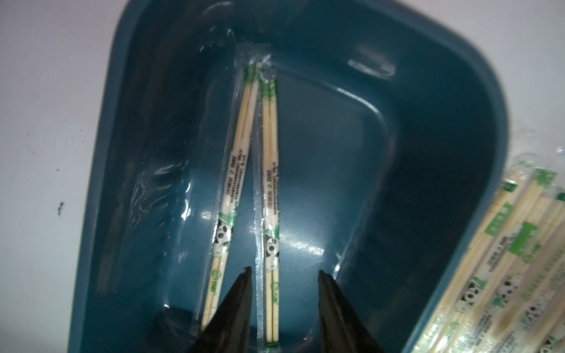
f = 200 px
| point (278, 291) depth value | 0.16 m |
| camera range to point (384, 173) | 0.15 m |
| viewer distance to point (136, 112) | 0.08 m |
